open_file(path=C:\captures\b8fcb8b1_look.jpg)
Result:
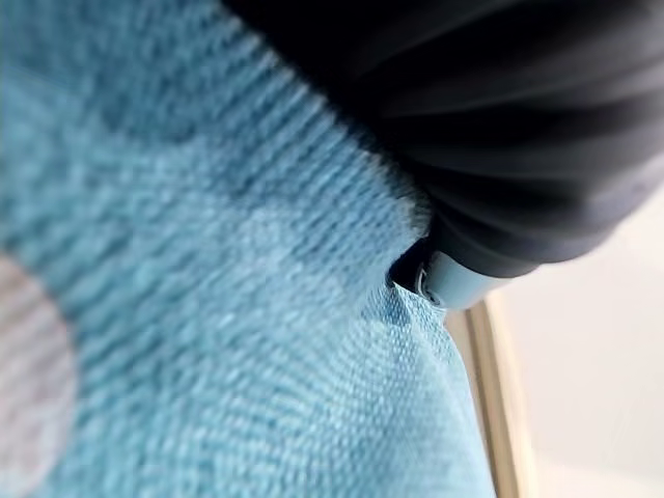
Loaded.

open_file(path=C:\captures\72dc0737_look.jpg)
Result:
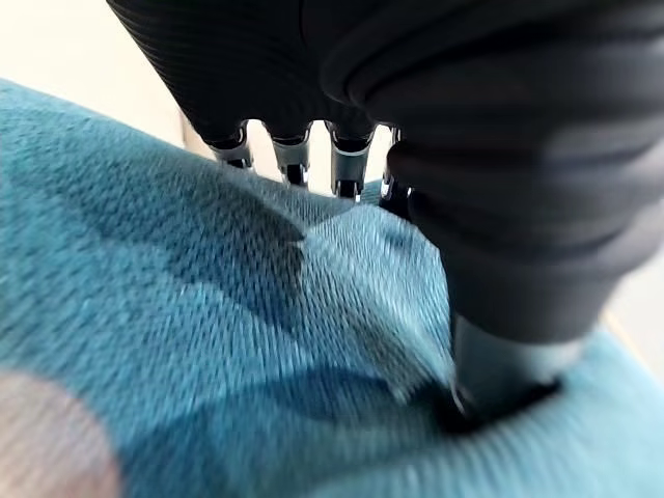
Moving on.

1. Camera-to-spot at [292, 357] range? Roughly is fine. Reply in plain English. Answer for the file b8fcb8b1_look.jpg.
71 millimeters or so.
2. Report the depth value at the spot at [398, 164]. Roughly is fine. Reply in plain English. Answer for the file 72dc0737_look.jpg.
73 millimeters, roughly.
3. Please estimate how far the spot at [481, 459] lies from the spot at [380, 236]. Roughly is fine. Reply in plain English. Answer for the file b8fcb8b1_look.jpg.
Around 88 millimeters.
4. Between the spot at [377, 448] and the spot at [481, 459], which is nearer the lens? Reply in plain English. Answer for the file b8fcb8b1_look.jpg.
That's the spot at [377, 448].
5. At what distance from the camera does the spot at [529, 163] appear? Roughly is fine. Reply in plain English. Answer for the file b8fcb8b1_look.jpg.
58 millimeters or so.
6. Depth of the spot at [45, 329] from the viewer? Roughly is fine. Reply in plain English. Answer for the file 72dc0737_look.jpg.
About 86 millimeters.
